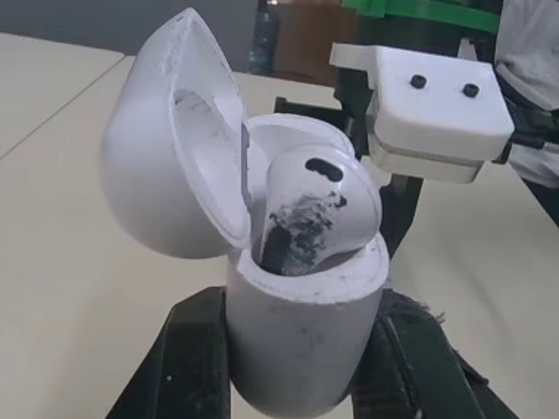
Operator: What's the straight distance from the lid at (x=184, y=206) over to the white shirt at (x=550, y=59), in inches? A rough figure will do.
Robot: 43 in
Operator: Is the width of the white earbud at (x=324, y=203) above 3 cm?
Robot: no
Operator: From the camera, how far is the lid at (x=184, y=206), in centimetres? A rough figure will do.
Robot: 6 cm
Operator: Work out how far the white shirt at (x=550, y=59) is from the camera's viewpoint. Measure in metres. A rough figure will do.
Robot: 0.96 m
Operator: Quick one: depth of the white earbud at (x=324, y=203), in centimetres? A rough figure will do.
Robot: 7 cm
